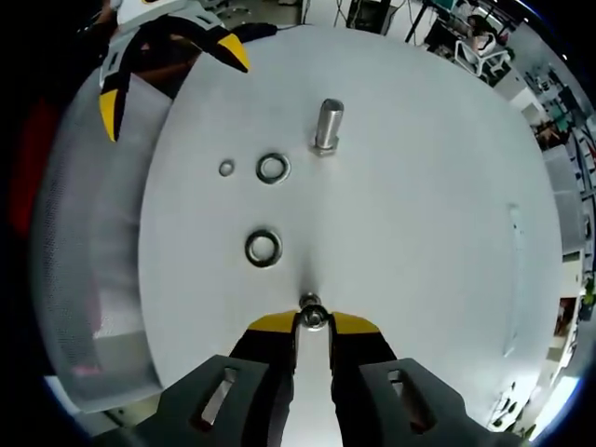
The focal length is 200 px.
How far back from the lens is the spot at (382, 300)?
Somewhere near 174 mm.
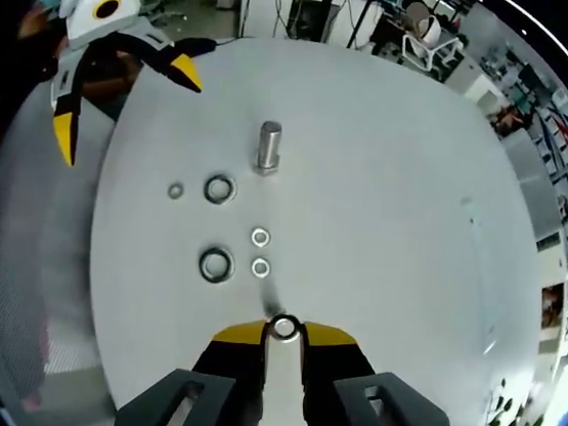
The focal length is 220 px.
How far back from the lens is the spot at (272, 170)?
Somewhere near 236 mm.
